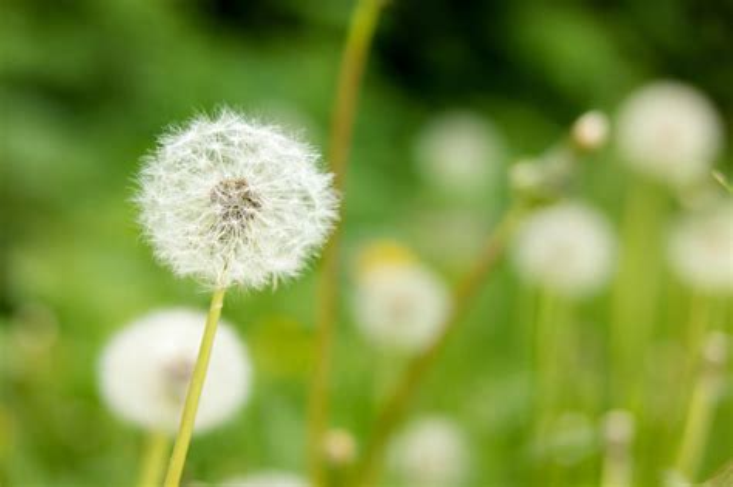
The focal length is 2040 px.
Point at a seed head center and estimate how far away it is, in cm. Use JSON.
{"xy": [235, 201], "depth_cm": 45.2}
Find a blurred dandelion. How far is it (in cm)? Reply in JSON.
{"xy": [169, 370], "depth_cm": 60.7}
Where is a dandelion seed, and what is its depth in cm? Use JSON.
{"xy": [234, 201], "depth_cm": 45.2}
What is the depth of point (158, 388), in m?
0.605
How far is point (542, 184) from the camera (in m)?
0.614
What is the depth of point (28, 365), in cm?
80.5
